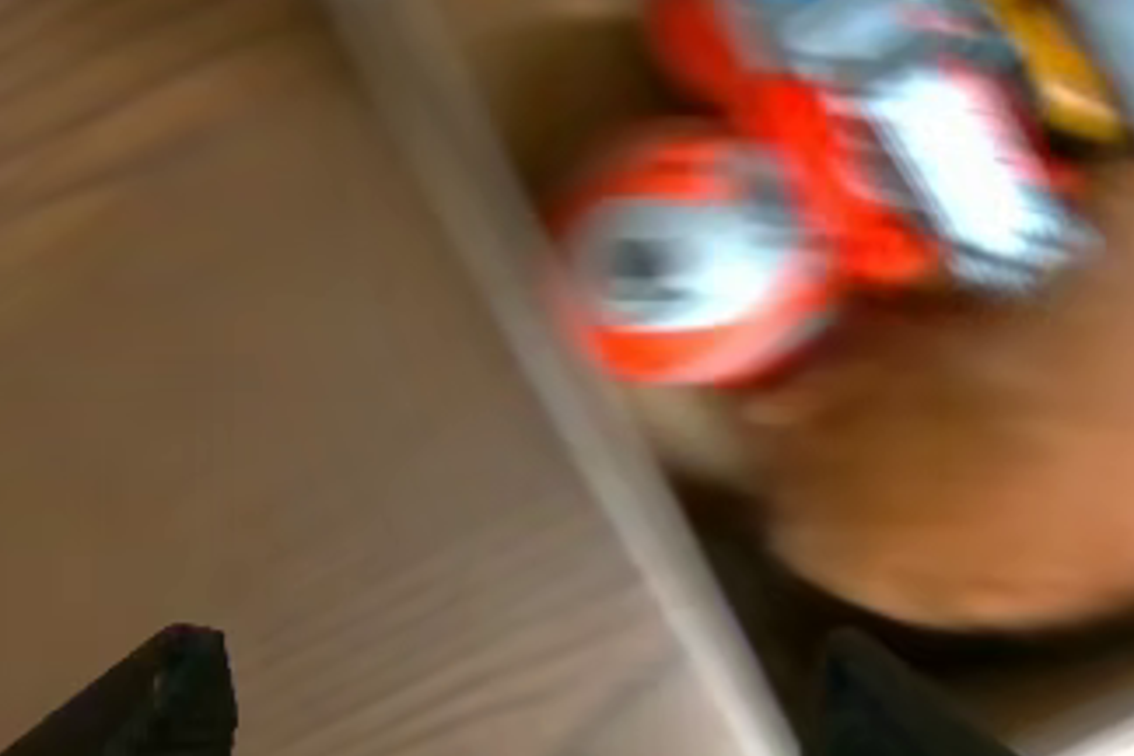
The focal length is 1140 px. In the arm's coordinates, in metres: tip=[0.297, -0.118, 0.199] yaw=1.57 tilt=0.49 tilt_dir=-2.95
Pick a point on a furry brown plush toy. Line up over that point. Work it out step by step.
Furry brown plush toy: at (1006, 442)
Going straight down, the gripper lands at: (570, 431)
Gap right in the picture ~ 0.090 m
Gap up in the picture ~ 0.007 m
Picture right, in the arm's axes = (cos(yaw), sin(yaw)) = (cos(1.57), sin(1.57)) = (0.001, 1.000)
Picture up, in the arm's axes = (-sin(yaw), cos(yaw)) = (-1.000, 0.001)
Move = gap right * picture right + gap up * picture up = 0.090 * (0.001, 1.000) + 0.007 * (-1.000, 0.001) = (-0.007, 0.090) m
New position = tip + move = (0.297, -0.118) + (-0.007, 0.090) = (0.290, -0.028) m
Distance to move = sqrt((-0.007)**2 + 0.090**2) = 0.090 m
Lined up already (within 0.02 m)? 0.090 >= 0.02, so no
